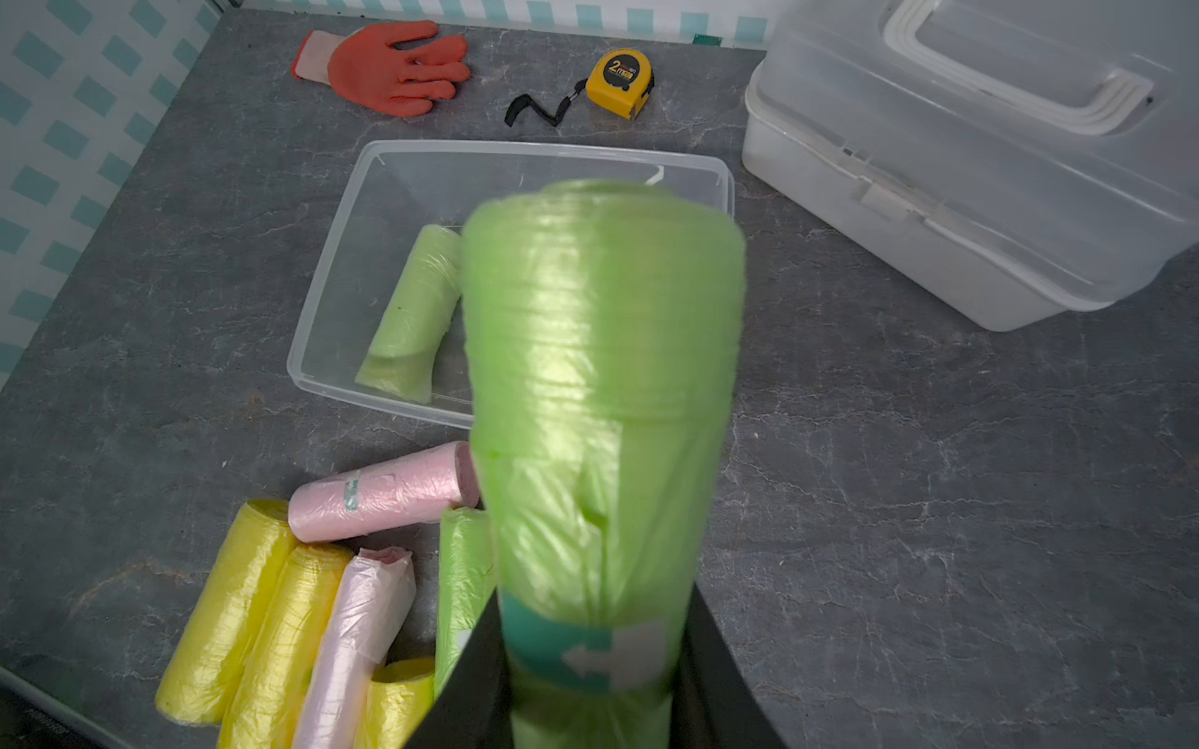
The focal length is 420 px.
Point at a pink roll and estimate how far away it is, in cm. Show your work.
Pixel: (401, 492)
Endpoints: (373, 466), (391, 527)
Size in pixels = √((391 − 373)² + (527 − 466)²) = 64 px
Real size ≈ 4.5 cm
Distance = focal length × real size ÷ size in pixels = 420 × 4.5 ÷ 64 = 29.5 cm
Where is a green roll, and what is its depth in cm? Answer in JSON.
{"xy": [397, 367], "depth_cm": 33.7}
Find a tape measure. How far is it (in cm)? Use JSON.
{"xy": [618, 84], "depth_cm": 41.2}
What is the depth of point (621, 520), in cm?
5.9
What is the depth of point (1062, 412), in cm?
30.7
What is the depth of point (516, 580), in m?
0.065
